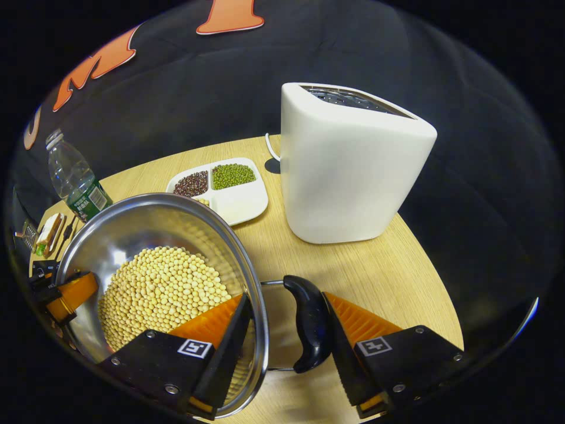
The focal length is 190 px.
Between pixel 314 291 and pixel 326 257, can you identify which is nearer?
pixel 314 291

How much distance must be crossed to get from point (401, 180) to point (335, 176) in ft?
0.210

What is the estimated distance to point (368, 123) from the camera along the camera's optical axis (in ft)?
0.337

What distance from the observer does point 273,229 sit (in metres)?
0.230

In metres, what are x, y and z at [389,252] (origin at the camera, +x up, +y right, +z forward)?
(-0.056, 0.131, 0.199)

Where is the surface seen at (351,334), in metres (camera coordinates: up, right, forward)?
(-0.073, 0.037, 0.075)

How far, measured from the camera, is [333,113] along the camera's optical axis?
10.2cm

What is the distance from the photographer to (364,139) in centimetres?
11.2

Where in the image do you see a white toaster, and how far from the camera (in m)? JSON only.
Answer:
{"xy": [345, 165], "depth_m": 0.130}

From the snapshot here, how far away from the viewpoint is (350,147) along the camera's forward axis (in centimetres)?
11.8

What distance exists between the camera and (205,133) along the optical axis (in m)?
0.438

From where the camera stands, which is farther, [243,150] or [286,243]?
[243,150]

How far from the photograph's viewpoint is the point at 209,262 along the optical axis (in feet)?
0.605

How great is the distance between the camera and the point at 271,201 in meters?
0.270

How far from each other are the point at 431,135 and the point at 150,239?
1.057 feet

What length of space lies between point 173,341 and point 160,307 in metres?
0.129

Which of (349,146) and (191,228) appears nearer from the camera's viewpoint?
(349,146)

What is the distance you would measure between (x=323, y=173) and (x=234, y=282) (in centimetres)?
13.5
